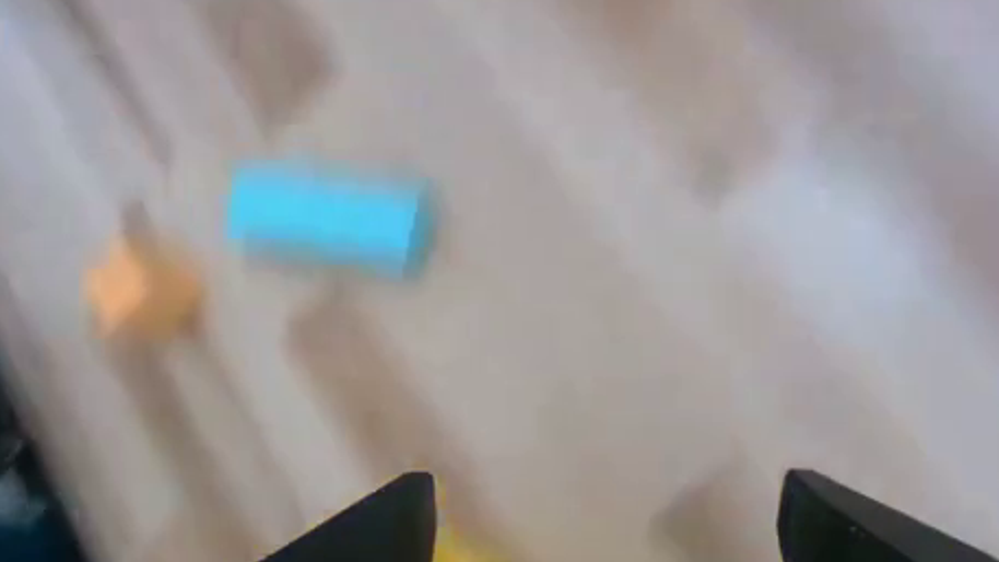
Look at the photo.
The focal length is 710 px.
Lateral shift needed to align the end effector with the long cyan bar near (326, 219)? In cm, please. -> Left: 9.9 cm
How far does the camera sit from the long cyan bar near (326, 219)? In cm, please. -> 28.7 cm
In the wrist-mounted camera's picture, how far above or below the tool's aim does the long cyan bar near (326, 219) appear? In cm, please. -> Up: 1.7 cm
